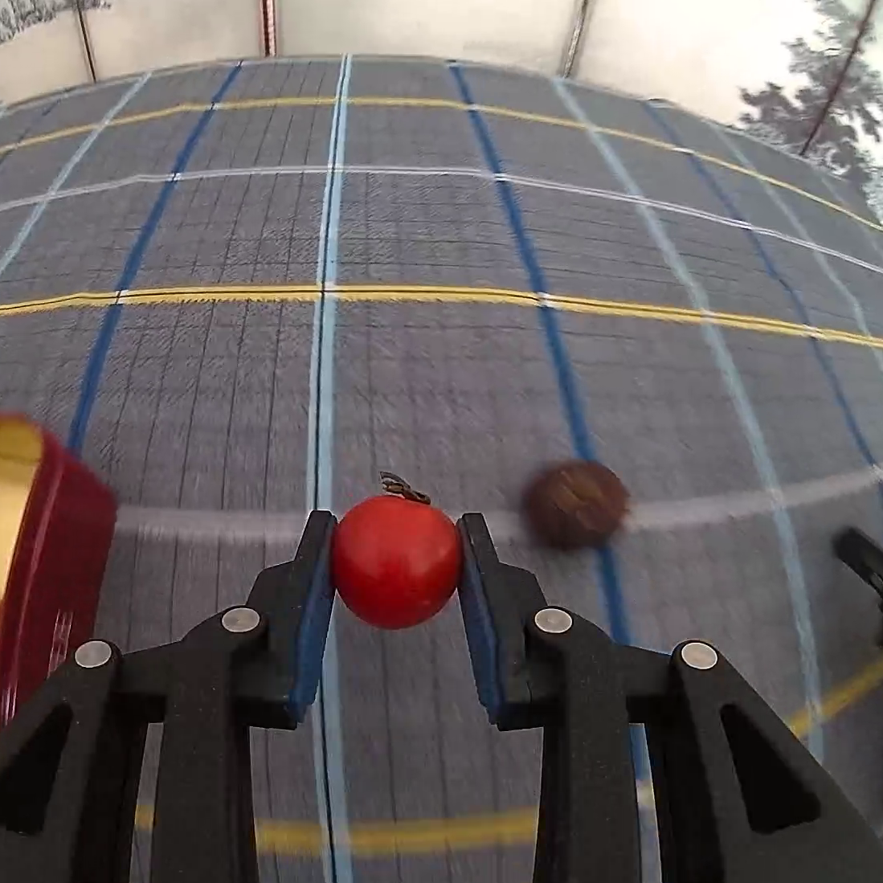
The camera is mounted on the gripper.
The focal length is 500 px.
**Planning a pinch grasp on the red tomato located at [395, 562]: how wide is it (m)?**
0.029 meters

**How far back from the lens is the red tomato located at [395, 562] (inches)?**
3.7 inches

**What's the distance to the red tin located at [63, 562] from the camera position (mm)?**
120 millimeters

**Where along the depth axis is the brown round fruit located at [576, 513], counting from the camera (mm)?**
148 millimeters

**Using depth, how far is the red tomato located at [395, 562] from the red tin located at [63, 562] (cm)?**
10.6 centimeters

